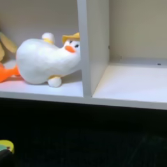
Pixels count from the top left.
Pick the farther one: the surface at (x=74, y=40) or the surface at (x=150, y=9).
surface at (x=150, y=9)

Which one's nearer, the surface at (x=164, y=31) or the surface at (x=76, y=151)?
surface at (x=76, y=151)

From where this photo was taken, how far away is the surface at (x=70, y=90)? Use m.
0.350

Determine whether the surface at (x=99, y=9) is positioned at a distance of less than 0.2 metres from the camera. Answer yes or no.
no

distance camera the surface at (x=146, y=3)
Use m.
0.424

Measure how far the surface at (x=70, y=90) and the surface at (x=76, y=151) are from each other. Use m.
0.101

Measure how far the surface at (x=150, y=9) and the surface at (x=146, y=3) are from each other. Use m.
0.015

Estimate, in the real 3D scene, the distance from the surface at (x=74, y=40) to the surface at (x=99, y=9). Use m.
0.066

